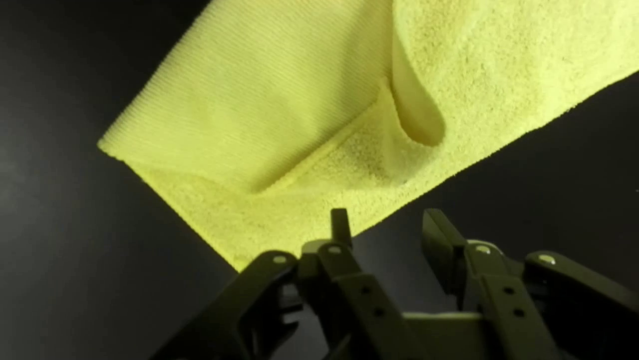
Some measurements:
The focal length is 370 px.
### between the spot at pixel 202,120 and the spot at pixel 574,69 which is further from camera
The spot at pixel 574,69

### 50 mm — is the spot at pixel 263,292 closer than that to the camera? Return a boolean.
False

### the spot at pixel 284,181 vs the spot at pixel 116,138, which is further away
The spot at pixel 284,181

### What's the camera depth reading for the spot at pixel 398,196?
221 mm

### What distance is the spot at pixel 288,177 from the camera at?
195 mm

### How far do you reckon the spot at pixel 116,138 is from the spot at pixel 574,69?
251 mm

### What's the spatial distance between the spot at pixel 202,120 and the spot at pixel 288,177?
53 mm

